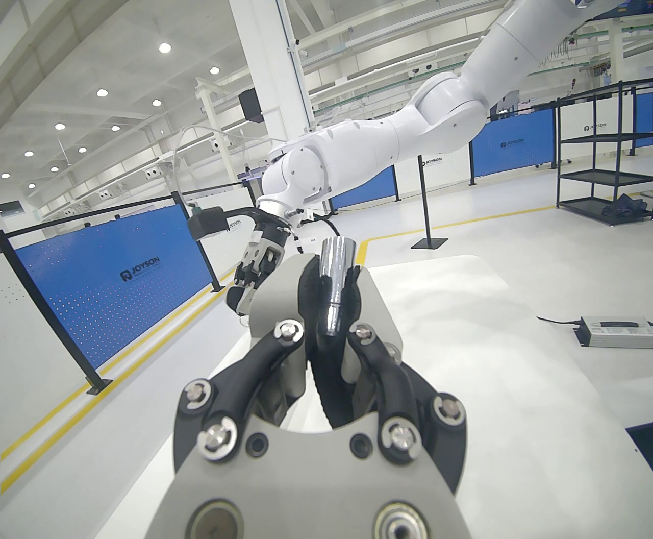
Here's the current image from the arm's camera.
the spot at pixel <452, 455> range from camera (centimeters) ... 5.9
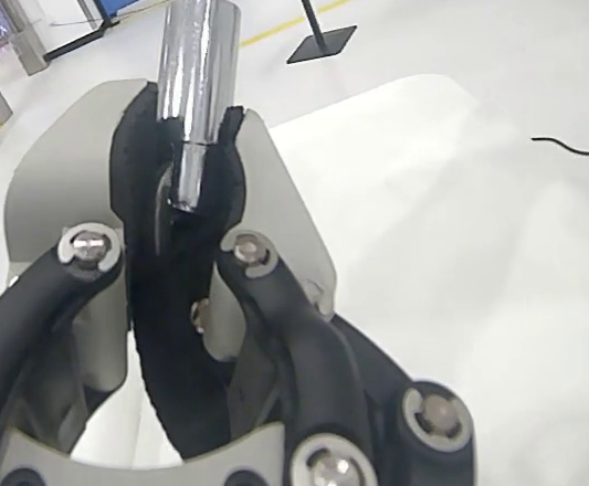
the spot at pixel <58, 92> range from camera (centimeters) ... 376.0
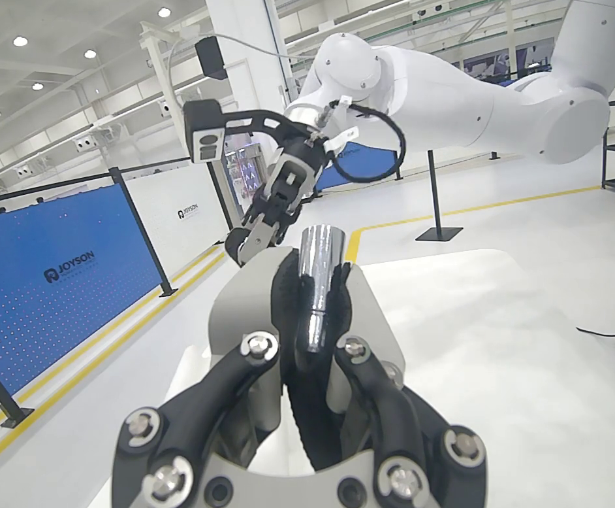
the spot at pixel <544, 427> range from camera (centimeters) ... 30.2
